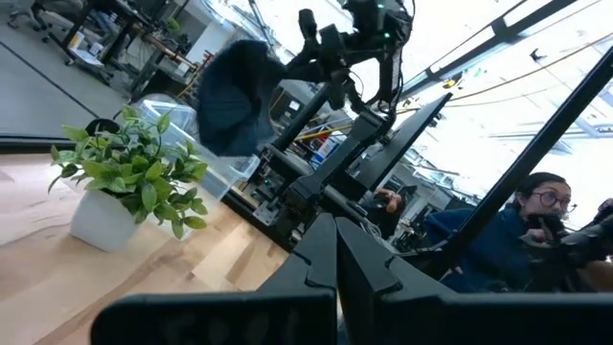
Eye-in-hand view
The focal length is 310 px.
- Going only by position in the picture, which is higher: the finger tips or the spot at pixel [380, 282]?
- the finger tips
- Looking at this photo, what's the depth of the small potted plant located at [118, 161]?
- 33.5cm
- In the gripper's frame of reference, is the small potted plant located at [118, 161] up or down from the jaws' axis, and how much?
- down by 4.5cm
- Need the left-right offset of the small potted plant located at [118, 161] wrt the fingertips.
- left by 21.9cm
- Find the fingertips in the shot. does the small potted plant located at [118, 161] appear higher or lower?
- higher
